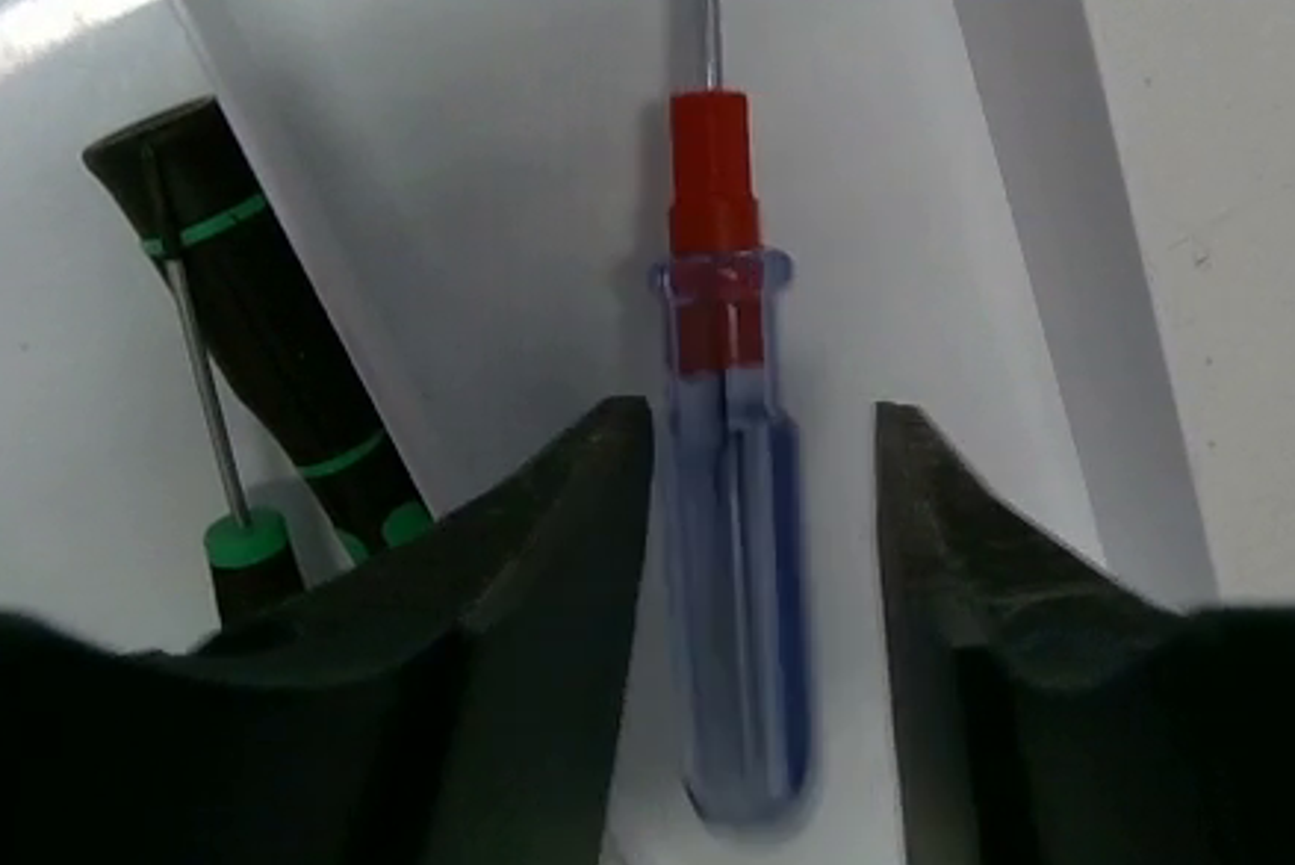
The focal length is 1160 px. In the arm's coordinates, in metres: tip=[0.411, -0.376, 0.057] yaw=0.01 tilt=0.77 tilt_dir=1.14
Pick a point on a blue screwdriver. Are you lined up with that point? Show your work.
Blue screwdriver: pixel (735, 509)
Where the gripper would land if lowered straight down: (721, 395)
Offset right in the image ≈ 0.002 m
Offset up in the image ≈ -0.017 m
Image right, in the arm's axes = (cos(yaw), sin(yaw)) = (cos(0.01), sin(0.01)) = (1.000, 0.010)
Image up, in the arm's axes = (-sin(yaw), cos(yaw)) = (-0.010, 1.000)
Move = offset right * image right + offset up * image up = 0.002 * (1.000, 0.010) + (-0.017) * (-0.010, 1.000) = (0.002, -0.017) m
Goal = tip + move = (0.411, -0.376) + (0.002, -0.017) = (0.413, -0.393) m
Distance to move = sqrt(0.002^2 + (-0.017)^2) = 0.017 m
Lined up (within 0.02 m)? 0.017 < 0.02, so yes
